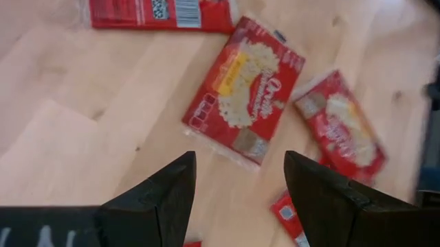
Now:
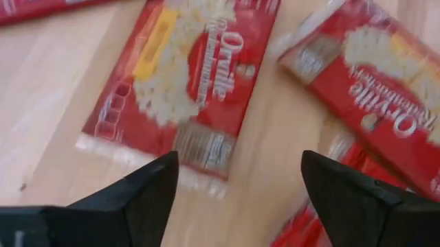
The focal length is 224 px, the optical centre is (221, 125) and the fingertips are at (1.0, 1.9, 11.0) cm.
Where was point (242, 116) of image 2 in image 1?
[272, 131]
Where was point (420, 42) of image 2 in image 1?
[359, 109]
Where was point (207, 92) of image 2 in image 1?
[257, 113]
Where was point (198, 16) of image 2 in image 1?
[258, 63]
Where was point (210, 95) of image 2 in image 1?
[258, 115]
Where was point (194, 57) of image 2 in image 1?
[252, 89]
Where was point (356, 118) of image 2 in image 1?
[325, 143]
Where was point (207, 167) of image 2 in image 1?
[251, 156]
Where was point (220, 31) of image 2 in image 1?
[269, 76]
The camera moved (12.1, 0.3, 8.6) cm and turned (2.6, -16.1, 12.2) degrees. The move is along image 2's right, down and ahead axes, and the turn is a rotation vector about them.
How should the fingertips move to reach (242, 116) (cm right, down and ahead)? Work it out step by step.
In image 1: (272, 131)
Lens distortion: small
With the camera's turn undone = (272, 131) rotated by (-2.6, 16.1, -12.2) degrees = (346, 123)
Disparity in x = 346 - 242 = 104 px
Pixels from centre = 346 - 221 = 125 px
Depth = (focal length * move right - pixels from centre * move ahead) / disparity = (224 * 12.1 - 125 * 8.6) / 104 = (2710.4 - 1075) / 104 = 1635.4 / 104 = 15.7 cm
Right of the camera = (x - centre x) * depth / focal length = (242 - 221) * 15.7 / 224 = 1.5 cm
Down from the camera = (y - centre y) * depth / focal length = (116 - 125) * 15.7 / 224 = -0.6 cm
Offset = (right, down, depth) - fingertips = (1.5, -0.6, 15.7) - (1.0, 1.9, 11.0) = (0.5, -2.5, 4.7) cm
Between the fingers? no
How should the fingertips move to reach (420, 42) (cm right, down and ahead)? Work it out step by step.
In image 1: (359, 109)
Lens distortion: small
With the camera's turn undone = (359, 109) rotated by (-2.6, 16.1, -12.2) degrees = (458, 72)
Disparity in x = 458 - 420 = 38 px
Pixels from centre = 458 - 221 = 237 px
Depth = (focal length * move right - pixels from centre * move ahead) / disparity = (224 * 12.1 - 237 * 8.6) / 38 = (2710.4 - 2038.2) / 38 = 672.2 / 38 = 17.7 cm
Right of the camera ≈ 16.0 cm
Down from the camera ≈ -6.6 cm
Offset = (right, down, depth) - fingertips = (16.0, -6.6, 17.7) - (1.0, 1.9, 11.0) = (15.0, -8.5, 6.7) cm
Between the fingers? no
